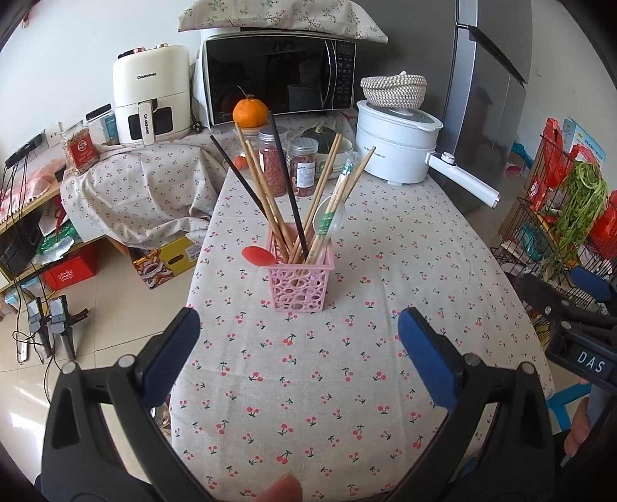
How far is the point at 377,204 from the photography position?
19.76 inches

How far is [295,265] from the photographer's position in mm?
249

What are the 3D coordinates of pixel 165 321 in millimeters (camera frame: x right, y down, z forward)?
(-401, 236, 609)

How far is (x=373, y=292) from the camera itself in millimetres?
340

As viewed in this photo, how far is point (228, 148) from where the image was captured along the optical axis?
0.626 m

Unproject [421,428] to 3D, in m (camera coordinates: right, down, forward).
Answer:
(0.146, 0.220, 0.187)

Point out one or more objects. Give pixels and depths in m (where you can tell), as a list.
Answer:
- microwave (277,77): 0.524 m
- cherry-print tablecloth (347,378): 0.248 m
- white electric pot (397,142): 0.476 m
- red spoon (256,256)
- pink lattice utensil holder (299,284): 0.275 m
- clear spoon (338,219)

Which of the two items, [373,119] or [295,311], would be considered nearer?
[295,311]

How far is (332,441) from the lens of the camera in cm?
18.9

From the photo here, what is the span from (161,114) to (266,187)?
48.3 cm

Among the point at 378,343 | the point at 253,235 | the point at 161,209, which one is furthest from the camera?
the point at 161,209

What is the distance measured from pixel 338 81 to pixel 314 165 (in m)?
0.362

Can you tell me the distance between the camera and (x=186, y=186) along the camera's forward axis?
0.609 metres

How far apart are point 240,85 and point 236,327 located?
0.554 meters

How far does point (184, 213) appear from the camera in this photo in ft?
2.195

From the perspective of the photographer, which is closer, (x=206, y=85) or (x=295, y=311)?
(x=295, y=311)

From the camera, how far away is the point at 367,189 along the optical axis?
0.545 metres

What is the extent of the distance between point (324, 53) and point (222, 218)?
54.2cm
